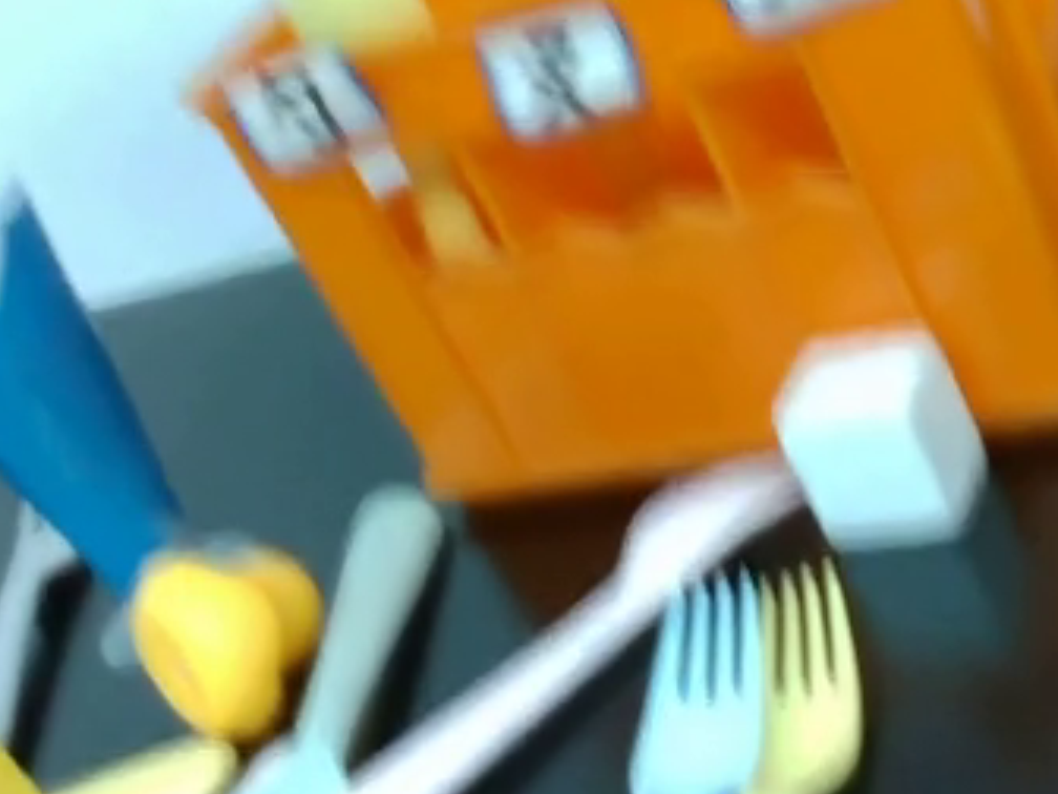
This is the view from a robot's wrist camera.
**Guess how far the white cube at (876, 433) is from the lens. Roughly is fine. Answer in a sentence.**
From the viewpoint of this photo, the white cube at (876, 433) is 43 cm away.

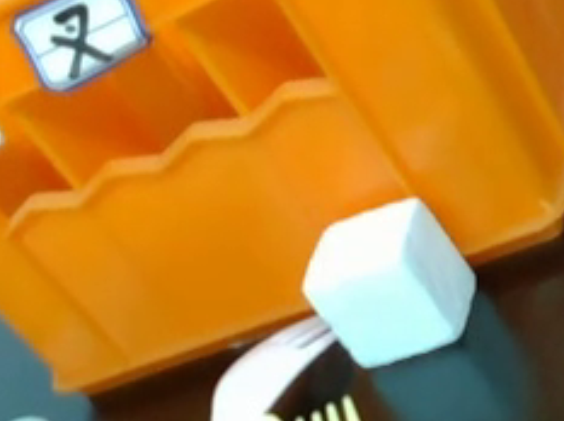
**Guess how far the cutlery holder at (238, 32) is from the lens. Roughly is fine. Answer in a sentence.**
From the viewpoint of this photo, the cutlery holder at (238, 32) is 40 cm away.

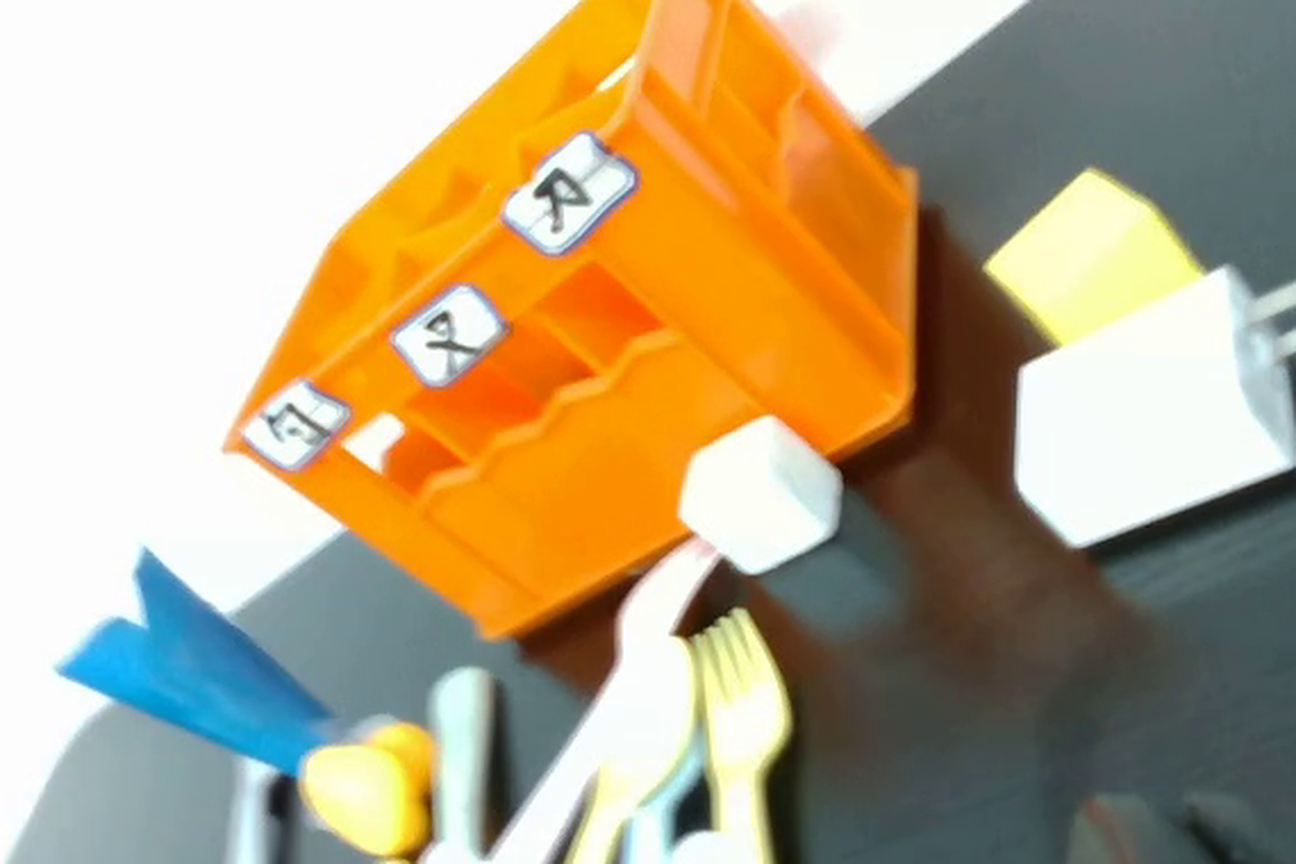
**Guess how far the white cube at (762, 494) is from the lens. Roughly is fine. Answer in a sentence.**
From the viewpoint of this photo, the white cube at (762, 494) is 42 cm away.

